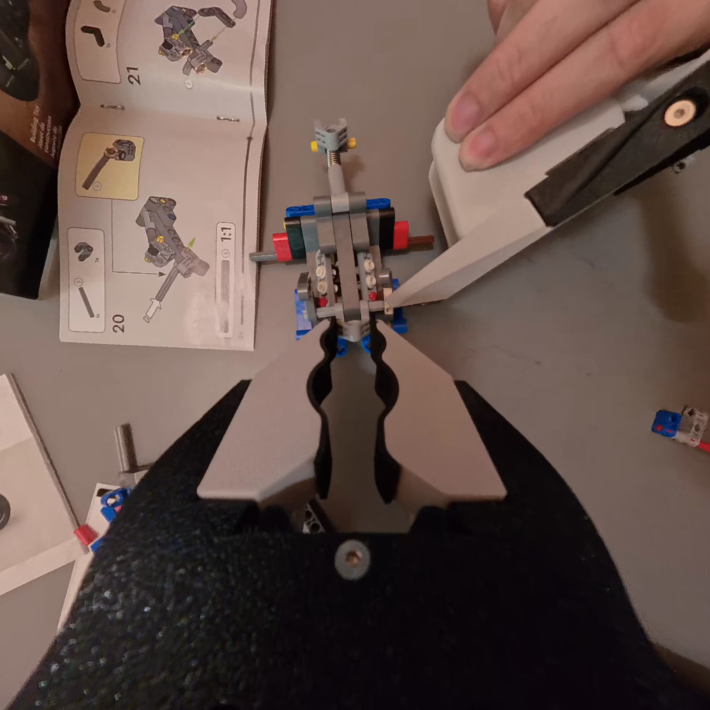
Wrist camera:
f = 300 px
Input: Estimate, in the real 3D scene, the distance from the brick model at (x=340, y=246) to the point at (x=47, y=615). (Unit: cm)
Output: Looks like 24.2 cm.
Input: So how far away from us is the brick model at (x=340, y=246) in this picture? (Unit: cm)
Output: Looks like 14.4 cm.
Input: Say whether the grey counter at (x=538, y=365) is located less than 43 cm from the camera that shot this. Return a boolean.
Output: true
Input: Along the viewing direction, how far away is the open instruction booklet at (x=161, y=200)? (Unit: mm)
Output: Its depth is about 163 mm.
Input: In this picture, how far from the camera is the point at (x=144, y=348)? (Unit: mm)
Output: Its depth is about 166 mm.
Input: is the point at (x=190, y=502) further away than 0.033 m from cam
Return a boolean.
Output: true
